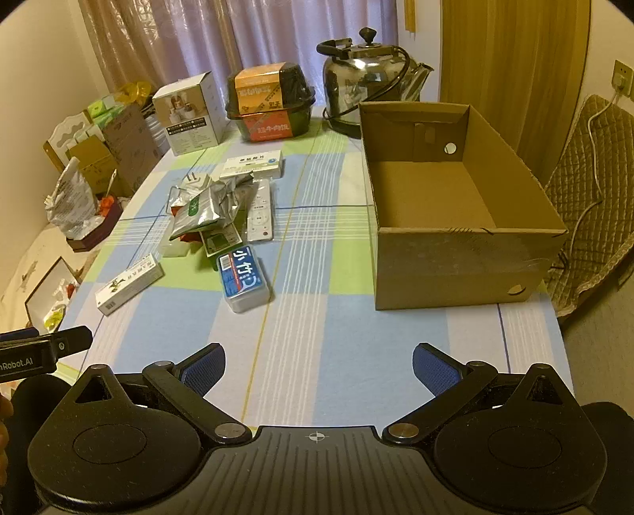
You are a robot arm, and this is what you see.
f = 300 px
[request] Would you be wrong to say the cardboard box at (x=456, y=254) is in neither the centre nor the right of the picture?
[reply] Yes
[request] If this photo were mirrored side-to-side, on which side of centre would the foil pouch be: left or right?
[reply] Right
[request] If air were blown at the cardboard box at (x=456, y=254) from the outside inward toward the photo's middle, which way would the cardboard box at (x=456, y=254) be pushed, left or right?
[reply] Left
